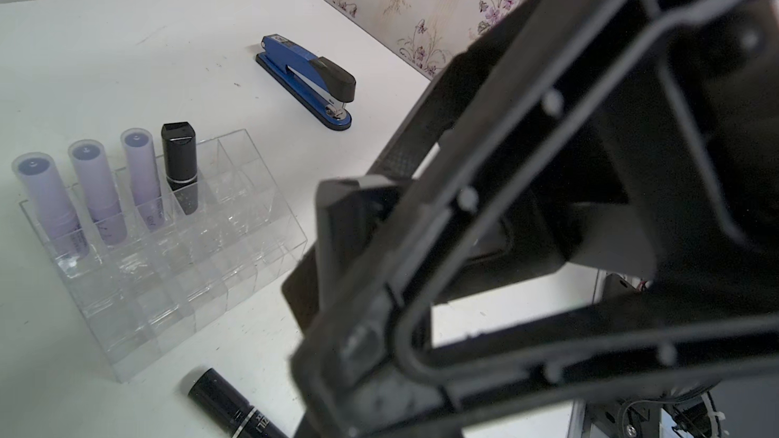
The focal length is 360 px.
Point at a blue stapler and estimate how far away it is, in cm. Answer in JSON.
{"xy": [321, 85], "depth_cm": 43.7}
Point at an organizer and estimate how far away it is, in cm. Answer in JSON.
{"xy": [160, 290], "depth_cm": 26.7}
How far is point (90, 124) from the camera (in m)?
0.34
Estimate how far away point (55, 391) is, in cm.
21.7
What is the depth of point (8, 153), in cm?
29.3
